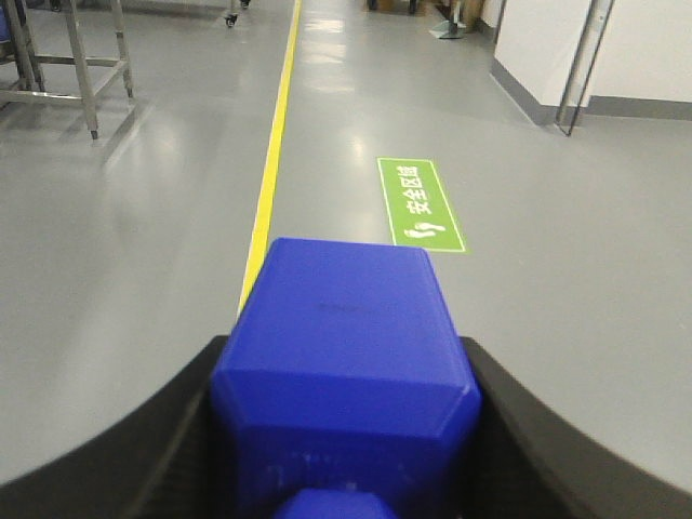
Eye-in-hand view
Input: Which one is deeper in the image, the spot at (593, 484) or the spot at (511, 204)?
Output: The spot at (511, 204), I'd say.
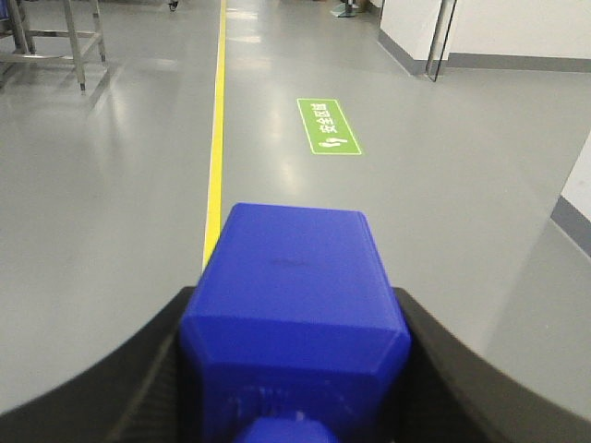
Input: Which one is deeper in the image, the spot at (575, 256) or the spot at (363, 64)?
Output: The spot at (363, 64), I'd say.
